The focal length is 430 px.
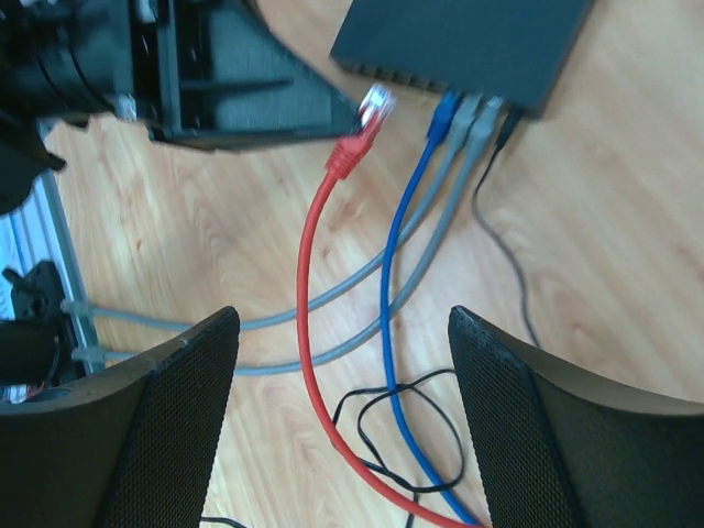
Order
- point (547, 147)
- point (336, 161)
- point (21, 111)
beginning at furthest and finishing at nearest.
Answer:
point (547, 147), point (21, 111), point (336, 161)

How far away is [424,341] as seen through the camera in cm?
28.2

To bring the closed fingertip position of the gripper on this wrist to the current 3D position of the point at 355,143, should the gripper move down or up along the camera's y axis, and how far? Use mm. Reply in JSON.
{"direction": "up", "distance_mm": 73}

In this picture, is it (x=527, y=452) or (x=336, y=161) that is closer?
(x=527, y=452)

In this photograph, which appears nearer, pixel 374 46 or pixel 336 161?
pixel 336 161

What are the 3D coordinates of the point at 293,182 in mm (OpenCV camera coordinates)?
(-44, -65, 345)

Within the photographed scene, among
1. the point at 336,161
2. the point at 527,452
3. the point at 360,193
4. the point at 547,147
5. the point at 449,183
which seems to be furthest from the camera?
the point at 360,193

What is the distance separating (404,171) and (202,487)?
0.796 ft

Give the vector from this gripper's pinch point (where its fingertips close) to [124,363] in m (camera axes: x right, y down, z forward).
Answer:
(-0.049, 0.003, -0.053)

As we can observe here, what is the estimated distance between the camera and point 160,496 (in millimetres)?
87

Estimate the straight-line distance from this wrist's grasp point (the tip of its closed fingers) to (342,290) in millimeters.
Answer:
162

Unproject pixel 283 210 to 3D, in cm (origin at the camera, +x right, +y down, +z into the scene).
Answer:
(-5.2, -4.2, 34.6)

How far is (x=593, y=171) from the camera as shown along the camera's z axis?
253 millimetres

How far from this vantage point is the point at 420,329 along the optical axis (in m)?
0.28

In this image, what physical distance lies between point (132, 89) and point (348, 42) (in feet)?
0.61

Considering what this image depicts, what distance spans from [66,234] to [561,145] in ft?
1.62

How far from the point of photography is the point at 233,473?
32.9 cm

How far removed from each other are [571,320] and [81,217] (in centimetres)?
47.8

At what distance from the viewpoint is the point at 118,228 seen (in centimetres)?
43.1

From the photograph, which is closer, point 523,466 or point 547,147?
point 523,466

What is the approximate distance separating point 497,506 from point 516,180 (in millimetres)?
212

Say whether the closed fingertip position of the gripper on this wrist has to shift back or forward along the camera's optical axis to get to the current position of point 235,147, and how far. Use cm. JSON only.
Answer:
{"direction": "forward", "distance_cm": 6.9}

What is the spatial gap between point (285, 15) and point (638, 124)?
0.29m

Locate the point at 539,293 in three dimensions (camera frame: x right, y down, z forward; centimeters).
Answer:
(11.6, 1.9, 25.6)

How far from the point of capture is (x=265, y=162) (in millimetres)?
361

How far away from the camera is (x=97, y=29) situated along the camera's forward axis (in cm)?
19.0

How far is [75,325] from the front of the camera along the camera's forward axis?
1.418 feet
